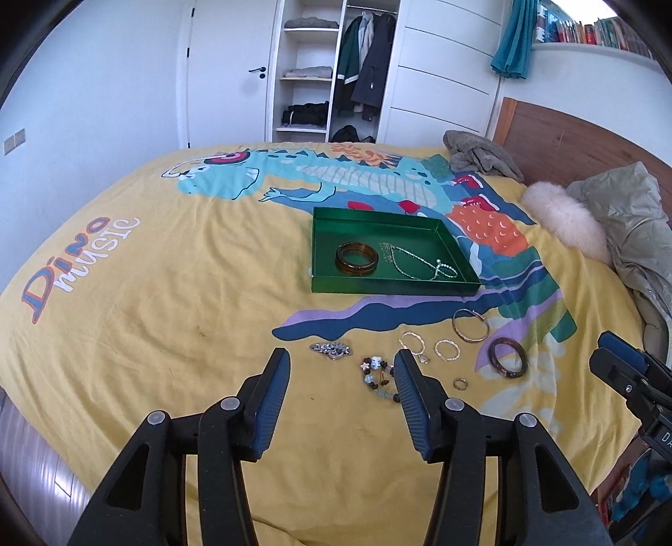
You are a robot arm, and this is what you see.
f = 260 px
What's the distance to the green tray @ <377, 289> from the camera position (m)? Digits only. 0.407
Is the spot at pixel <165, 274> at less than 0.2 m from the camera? no
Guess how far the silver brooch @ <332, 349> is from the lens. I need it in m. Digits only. 0.337
